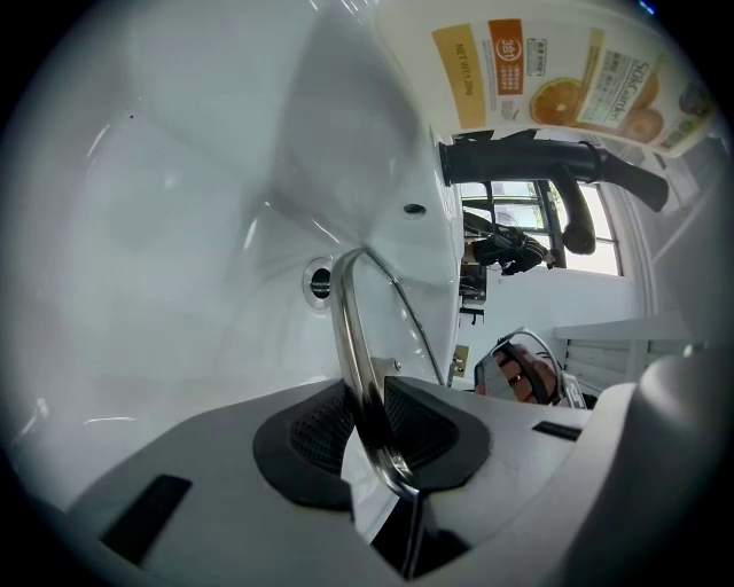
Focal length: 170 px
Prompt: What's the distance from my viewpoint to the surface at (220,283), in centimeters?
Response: 10.4 centimeters

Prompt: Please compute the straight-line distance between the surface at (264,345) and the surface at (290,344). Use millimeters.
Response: 27 millimeters

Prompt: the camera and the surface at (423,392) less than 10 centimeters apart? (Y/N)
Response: Y

